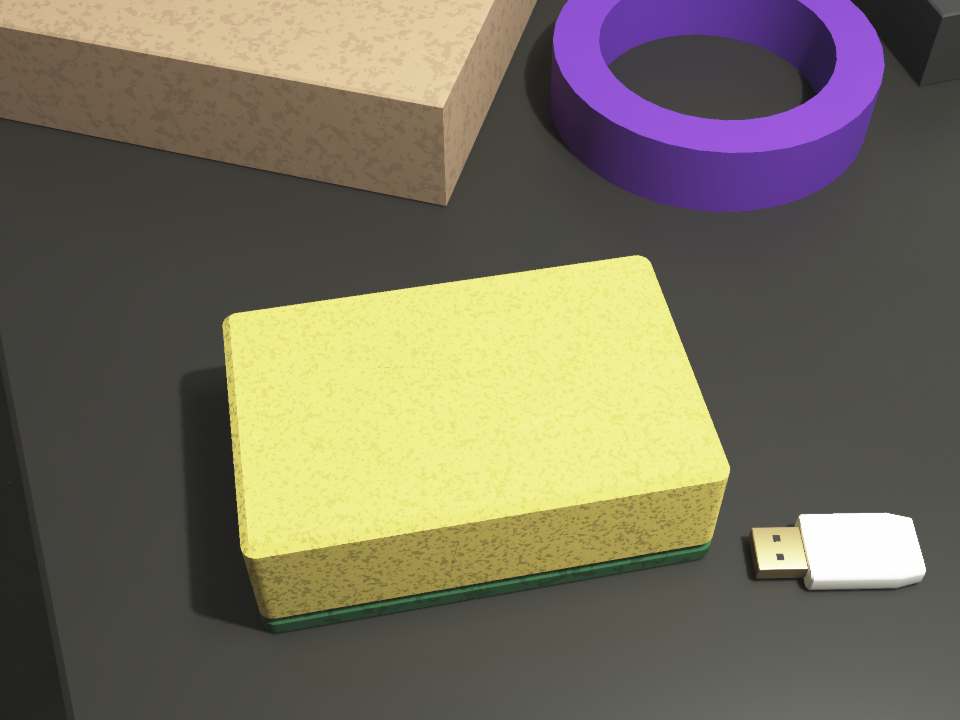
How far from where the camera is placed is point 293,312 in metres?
0.310

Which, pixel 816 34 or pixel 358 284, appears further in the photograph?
pixel 816 34

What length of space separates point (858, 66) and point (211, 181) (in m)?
0.208

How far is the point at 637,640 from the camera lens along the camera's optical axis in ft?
0.963

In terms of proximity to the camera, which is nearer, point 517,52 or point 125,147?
point 125,147

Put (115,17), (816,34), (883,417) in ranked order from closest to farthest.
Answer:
(883,417) < (115,17) < (816,34)

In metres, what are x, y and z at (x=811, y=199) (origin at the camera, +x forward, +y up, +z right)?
(0.389, 0.050, 0.104)

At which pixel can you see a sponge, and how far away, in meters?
(466,441), 0.285 meters

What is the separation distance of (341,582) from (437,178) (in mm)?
145

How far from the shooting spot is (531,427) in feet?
0.942

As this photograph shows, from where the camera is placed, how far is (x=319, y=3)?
0.388 m

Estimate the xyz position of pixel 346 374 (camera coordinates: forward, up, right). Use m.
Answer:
(0.297, -0.003, -0.032)

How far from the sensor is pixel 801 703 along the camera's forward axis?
0.930 feet

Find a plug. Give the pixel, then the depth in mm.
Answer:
(840, 551), 300 mm

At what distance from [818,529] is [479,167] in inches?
6.43

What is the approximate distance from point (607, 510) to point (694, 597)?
3.9 cm

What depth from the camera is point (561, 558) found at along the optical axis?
0.961ft

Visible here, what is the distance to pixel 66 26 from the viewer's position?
0.381 metres

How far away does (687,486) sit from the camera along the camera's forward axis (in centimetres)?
27.9
